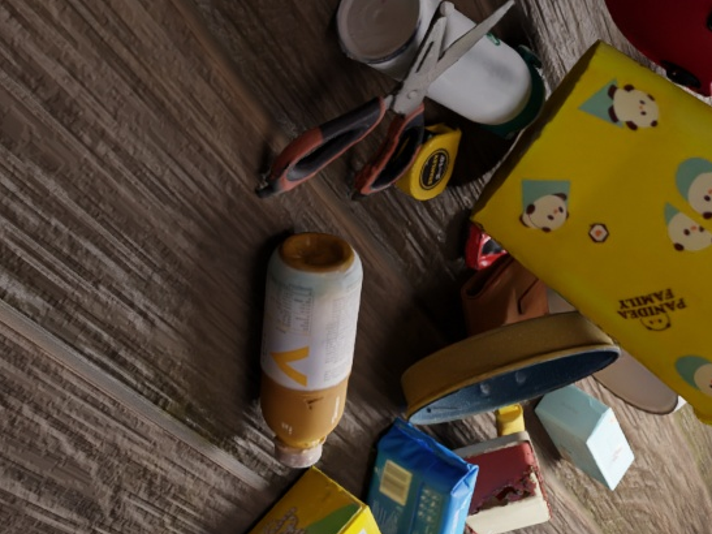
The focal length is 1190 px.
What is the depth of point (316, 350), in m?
0.853
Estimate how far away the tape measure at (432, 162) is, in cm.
93.5
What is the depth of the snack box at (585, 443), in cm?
138.6
